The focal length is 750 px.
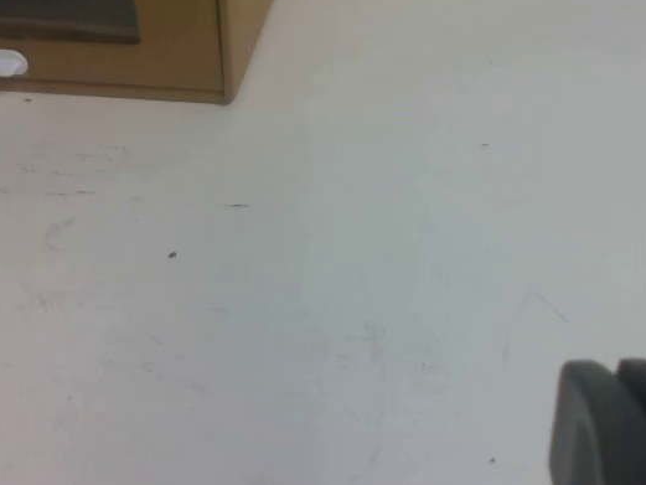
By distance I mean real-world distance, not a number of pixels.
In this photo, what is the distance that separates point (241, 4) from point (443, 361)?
0.254 metres

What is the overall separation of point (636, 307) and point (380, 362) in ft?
0.377

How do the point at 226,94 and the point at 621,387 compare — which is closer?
the point at 621,387

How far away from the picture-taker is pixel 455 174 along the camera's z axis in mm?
396

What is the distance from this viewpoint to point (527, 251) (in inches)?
13.70

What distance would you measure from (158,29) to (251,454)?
262 mm

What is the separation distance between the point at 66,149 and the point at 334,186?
5.89 inches

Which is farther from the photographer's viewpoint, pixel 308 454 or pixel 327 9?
pixel 327 9

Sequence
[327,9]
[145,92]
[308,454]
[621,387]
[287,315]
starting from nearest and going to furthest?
[621,387], [308,454], [287,315], [145,92], [327,9]

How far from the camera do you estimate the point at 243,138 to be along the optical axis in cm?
42.4

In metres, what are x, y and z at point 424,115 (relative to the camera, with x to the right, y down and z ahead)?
(0.060, -0.074, 0.444)

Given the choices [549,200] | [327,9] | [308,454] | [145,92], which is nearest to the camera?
[308,454]

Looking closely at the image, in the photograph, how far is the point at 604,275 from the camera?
33.4cm

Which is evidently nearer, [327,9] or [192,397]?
[192,397]

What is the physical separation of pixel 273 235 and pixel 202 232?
3.4 cm

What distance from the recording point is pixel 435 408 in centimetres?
27.7

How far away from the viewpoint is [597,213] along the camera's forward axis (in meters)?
0.369

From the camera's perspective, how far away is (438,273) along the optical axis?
0.336m

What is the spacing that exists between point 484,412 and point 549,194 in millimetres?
149

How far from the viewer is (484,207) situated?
0.374m

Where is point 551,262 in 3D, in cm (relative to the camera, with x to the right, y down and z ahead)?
(10.4, 0.9, 34.2)

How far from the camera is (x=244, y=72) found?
0.478m

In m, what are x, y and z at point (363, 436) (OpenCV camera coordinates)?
(0.015, 0.070, 0.267)
